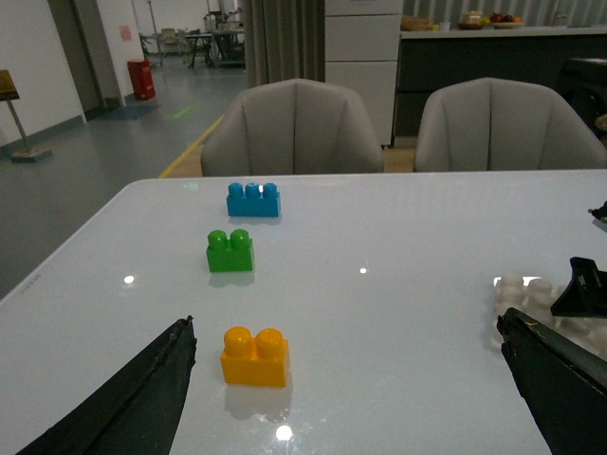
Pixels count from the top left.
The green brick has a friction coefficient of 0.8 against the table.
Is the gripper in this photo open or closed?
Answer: The gripper is open.
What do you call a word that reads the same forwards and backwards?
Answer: It is called a palindrome.
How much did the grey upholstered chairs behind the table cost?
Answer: Can't tell from the photo.
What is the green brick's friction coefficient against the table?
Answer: 0.8
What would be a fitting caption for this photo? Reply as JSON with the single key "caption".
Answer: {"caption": "Toy bricks spread out on a white table, with grey chairs behind"}
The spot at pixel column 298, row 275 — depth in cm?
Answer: 55.1cm
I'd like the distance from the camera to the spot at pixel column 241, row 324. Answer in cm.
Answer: 46.5cm
